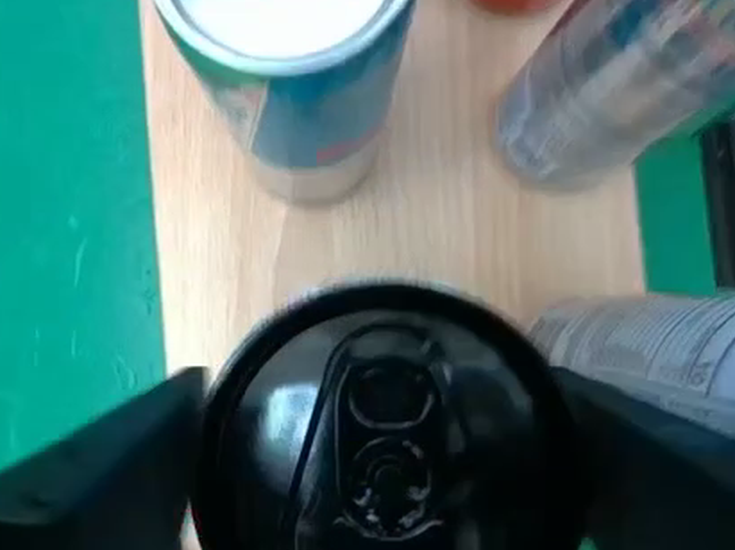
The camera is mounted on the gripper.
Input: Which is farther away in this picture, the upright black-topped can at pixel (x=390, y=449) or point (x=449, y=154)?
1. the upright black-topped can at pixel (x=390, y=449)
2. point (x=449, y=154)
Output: 2
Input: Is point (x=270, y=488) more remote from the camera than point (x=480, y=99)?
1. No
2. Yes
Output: 1
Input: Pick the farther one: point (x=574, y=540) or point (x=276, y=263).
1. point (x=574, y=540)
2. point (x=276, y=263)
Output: 2
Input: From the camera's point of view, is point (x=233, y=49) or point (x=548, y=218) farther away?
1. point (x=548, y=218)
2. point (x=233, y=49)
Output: 1
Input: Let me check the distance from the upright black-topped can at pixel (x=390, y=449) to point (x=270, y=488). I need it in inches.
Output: 0.7 in
